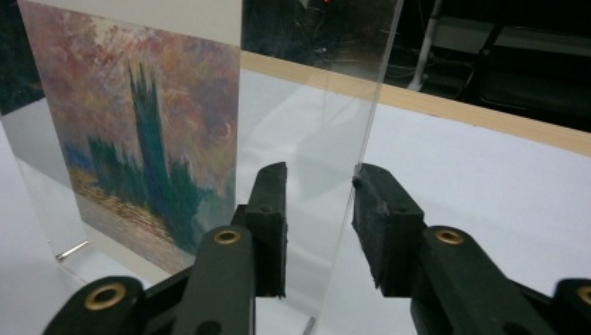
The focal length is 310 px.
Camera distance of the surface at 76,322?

Close to 5.0 centimetres.

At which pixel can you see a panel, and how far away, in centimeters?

307,127, 11.4 centimetres

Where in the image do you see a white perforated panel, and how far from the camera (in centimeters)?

I don't see any white perforated panel in this image.

